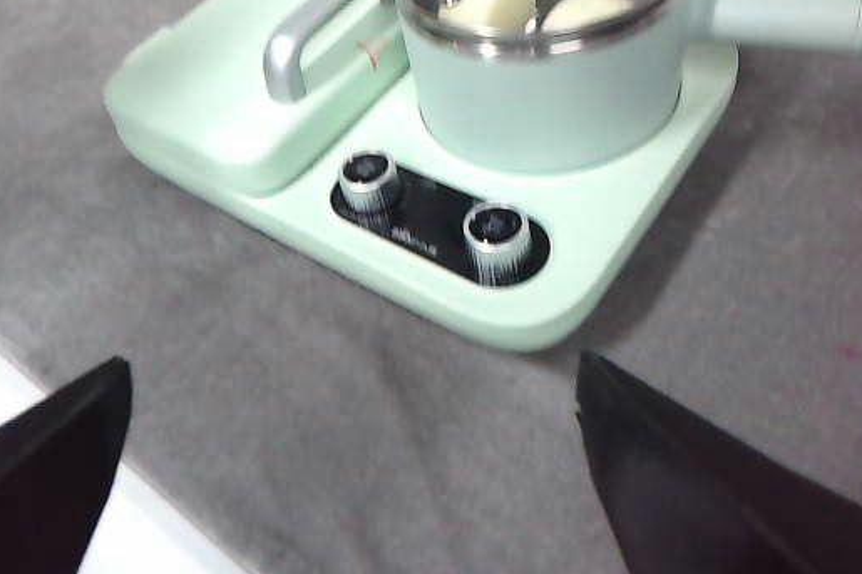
Relative to the gripper, the small steamer at 541,77 is on the right.
To be level with the small steamer at 541,77, the gripper must still advance 26.1 cm.
